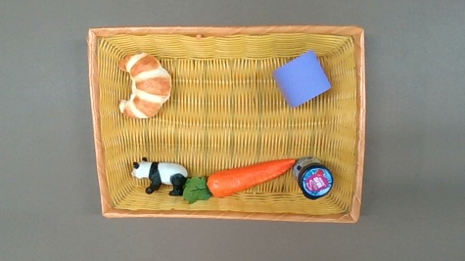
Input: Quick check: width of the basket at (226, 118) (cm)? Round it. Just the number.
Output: 28
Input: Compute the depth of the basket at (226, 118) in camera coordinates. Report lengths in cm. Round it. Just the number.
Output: 61
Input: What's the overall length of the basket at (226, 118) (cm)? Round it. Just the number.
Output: 40
